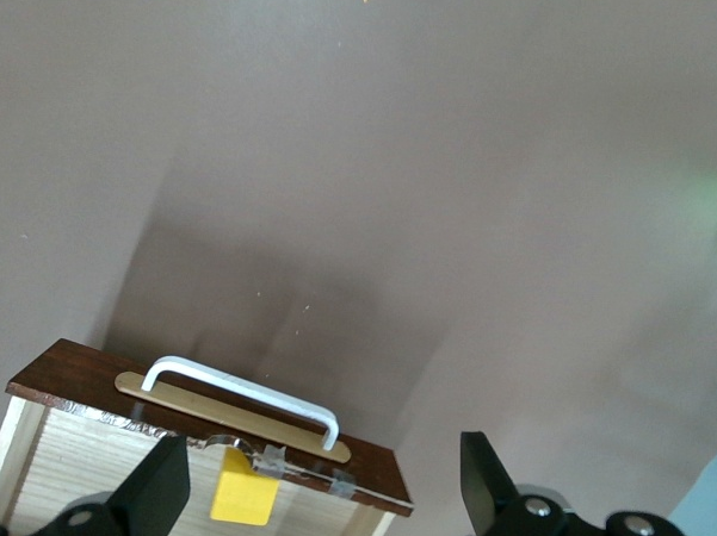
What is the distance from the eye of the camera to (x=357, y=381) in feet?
1.81

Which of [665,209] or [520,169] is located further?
[665,209]

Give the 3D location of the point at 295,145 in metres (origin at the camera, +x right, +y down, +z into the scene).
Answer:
(-0.063, -0.121, 0.459)

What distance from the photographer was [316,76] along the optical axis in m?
0.44

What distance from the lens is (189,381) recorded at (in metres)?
0.40

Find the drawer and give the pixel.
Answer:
(199, 465)

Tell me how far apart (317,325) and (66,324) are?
0.27 meters

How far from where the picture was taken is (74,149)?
1.427 feet

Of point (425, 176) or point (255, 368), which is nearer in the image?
point (425, 176)

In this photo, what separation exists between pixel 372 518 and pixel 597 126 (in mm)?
456

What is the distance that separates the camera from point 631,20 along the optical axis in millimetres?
460

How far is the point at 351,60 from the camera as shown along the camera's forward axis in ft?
1.45

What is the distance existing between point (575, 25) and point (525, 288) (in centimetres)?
27.8

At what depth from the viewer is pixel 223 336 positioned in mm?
512

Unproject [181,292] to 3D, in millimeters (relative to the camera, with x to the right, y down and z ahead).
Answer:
(-189, 26, 491)

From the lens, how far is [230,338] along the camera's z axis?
51.4 cm

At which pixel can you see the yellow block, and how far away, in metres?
(243, 503), 0.379 metres

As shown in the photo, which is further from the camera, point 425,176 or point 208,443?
point 425,176

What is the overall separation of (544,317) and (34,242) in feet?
1.85
